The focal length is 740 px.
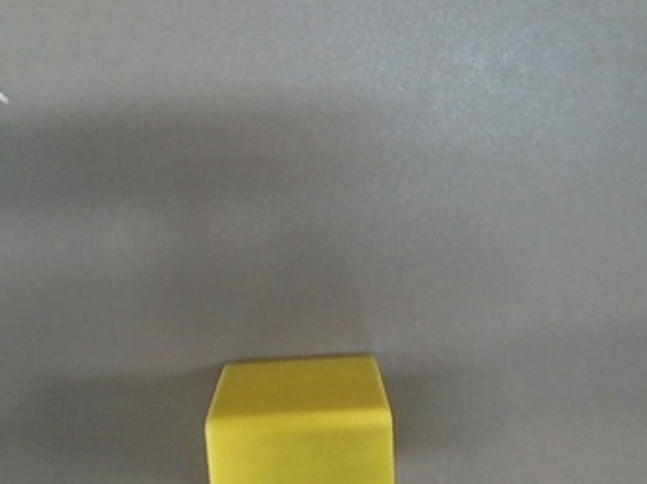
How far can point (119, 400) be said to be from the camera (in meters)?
0.24

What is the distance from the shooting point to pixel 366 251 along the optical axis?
0.23 m

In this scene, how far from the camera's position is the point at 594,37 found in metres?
0.23

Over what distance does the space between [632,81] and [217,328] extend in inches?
5.89

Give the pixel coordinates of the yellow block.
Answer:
(301, 469)

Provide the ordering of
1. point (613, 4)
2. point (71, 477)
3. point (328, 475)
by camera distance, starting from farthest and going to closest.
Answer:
point (71, 477) > point (613, 4) > point (328, 475)

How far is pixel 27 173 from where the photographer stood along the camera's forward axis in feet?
0.75

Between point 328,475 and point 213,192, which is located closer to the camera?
point 328,475

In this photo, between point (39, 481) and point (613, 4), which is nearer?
point (613, 4)

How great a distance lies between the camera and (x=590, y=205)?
233mm

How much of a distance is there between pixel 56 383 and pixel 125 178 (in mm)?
72

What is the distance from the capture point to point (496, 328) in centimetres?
23.9

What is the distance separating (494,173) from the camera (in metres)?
0.23

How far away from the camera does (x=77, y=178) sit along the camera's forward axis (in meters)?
0.23

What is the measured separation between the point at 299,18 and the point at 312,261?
0.243ft

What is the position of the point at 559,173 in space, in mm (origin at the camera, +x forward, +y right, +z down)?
(231, 73, -21)

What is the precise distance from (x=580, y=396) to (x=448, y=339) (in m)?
0.05

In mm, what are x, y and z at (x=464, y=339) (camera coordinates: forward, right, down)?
(239, 45, 32)
